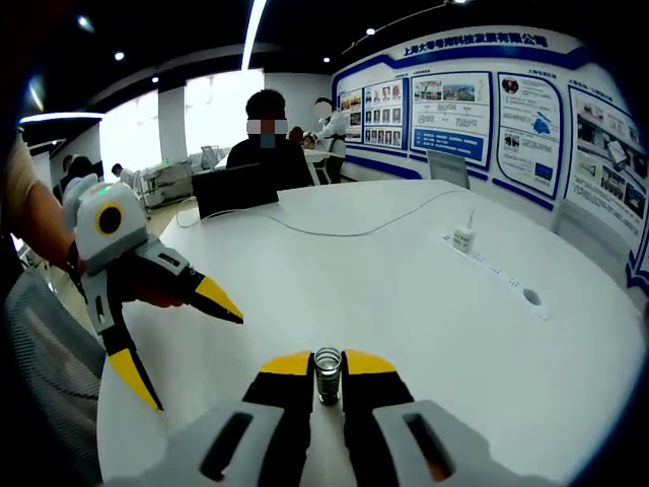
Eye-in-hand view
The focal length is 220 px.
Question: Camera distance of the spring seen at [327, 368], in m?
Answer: 0.11 metres.

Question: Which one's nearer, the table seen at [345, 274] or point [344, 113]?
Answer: The table seen at [345, 274].

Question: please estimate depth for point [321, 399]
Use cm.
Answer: 14 centimetres.

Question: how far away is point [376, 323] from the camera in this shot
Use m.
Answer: 0.21 metres.

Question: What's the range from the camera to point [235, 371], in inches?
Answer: 6 inches.

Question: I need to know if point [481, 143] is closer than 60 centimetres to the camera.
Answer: No.

